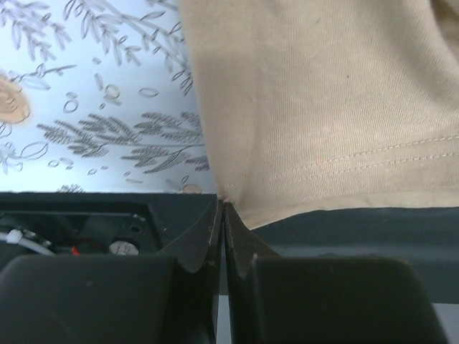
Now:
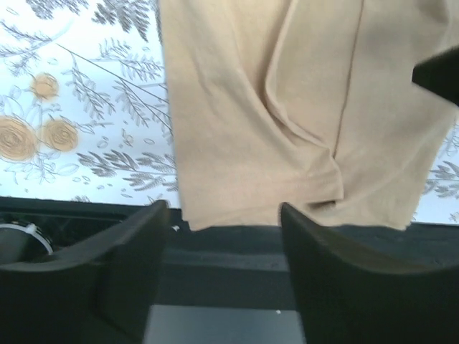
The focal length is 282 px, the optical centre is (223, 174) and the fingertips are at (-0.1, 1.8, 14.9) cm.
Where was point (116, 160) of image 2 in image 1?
[102, 130]
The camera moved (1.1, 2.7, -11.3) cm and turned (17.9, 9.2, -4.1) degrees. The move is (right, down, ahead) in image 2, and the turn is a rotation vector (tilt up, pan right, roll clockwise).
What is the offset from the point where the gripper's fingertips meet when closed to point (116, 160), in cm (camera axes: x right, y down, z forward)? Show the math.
Match in image 1: (102, 130)
Lens distortion: small
Corrected for the turn = (102, 130) rotated by (-17.9, -9.2, 4.1) degrees = (45, 208)
Parallax in x = 45 - 116 = -71 px
Pixels from centre = 45 - 223 = -178 px
Depth = (focal length * move right - pixels from centre * move ahead) / parallax = (282 * 1.1 - (-178) * (-11.3)) / (-71) = (310.2 - 2011.4) / (-71) = -1701.2 / (-71) = 24.0 cm
Right of the camera = (x - centre x) * depth / focal length = (116 - 223) * 24.0 / 282 = -9.1 cm
Down from the camera = (y - centre y) * depth / focal length = (160 - 174) * 24.0 / 282 = -1.2 cm
From the fingertips = (right, down, depth) - fingertips = (-9.1, -1.2, 24.0) - (-0.1, 1.8, 14.9) = (-9.0, -3.0, 9.1) cm
Is that point where the fingertips would close? no
